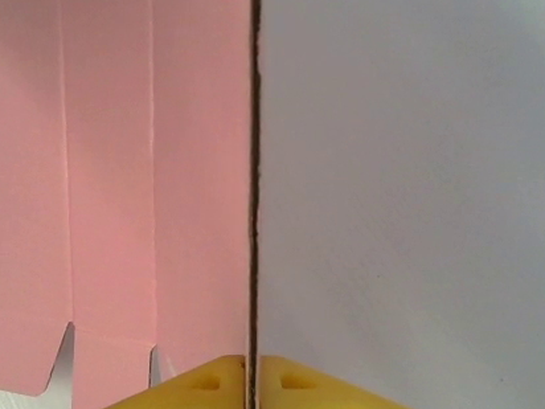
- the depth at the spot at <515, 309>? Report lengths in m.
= 0.266
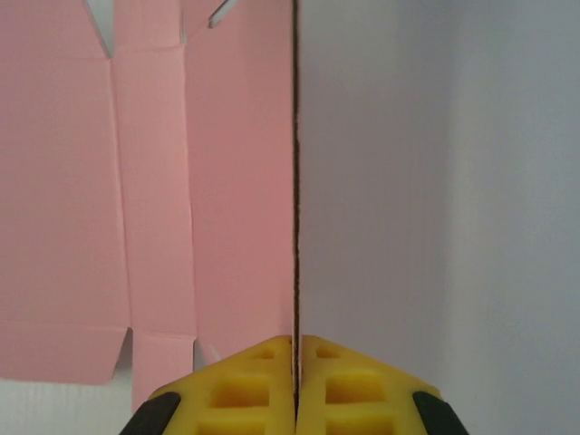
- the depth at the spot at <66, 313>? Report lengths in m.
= 0.218
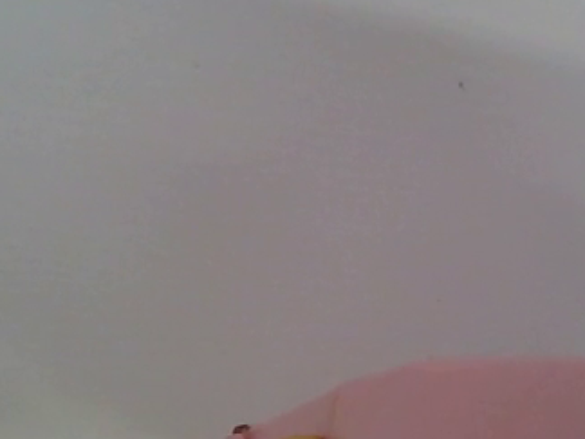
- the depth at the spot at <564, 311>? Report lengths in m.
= 0.234
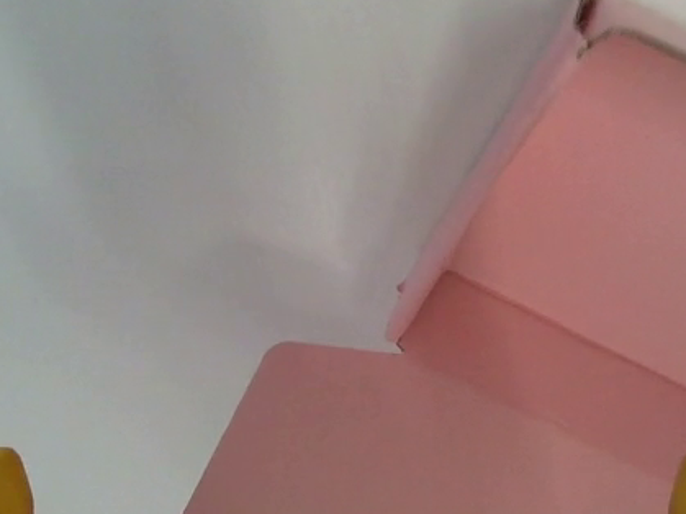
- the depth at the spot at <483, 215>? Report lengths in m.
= 0.196
